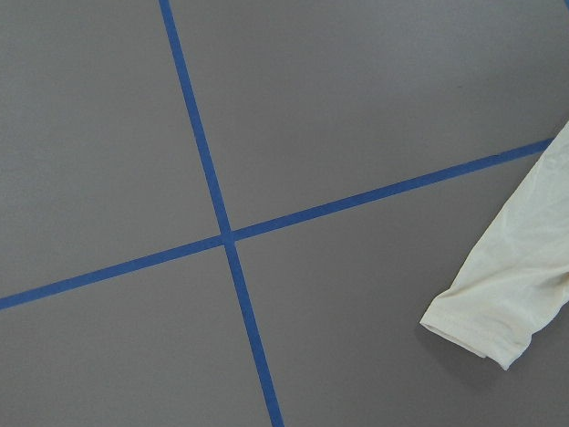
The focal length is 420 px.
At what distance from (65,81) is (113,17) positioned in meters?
0.083

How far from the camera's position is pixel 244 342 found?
14.71 inches

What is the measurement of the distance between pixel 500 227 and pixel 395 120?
138 mm

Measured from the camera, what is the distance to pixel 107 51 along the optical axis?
0.431 meters

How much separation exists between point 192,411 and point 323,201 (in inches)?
8.57

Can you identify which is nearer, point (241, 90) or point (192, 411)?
point (192, 411)

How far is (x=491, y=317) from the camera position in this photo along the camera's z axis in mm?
354

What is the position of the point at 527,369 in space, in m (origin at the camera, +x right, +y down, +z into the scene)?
(0.210, 0.136, 0.365)

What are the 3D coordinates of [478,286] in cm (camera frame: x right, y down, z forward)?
(16.9, 6.3, 37.1)

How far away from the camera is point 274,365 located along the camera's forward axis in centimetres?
37.0

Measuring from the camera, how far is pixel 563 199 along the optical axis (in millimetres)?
389

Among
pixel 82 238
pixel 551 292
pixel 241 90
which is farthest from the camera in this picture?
pixel 241 90

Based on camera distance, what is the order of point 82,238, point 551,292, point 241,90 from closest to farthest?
point 551,292
point 82,238
point 241,90

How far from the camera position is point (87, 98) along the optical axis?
1.381ft

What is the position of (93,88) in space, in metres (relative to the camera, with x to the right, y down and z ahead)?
(-0.190, -0.124, 0.423)

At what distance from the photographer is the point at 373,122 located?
41.1cm

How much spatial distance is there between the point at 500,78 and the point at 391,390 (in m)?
0.314

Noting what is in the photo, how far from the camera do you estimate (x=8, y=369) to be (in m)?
0.373

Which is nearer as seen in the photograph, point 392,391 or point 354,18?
point 392,391

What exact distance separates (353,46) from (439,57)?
0.087 m

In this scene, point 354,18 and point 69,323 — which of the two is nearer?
point 69,323

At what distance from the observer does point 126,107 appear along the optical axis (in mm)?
419

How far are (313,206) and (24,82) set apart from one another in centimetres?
31.6
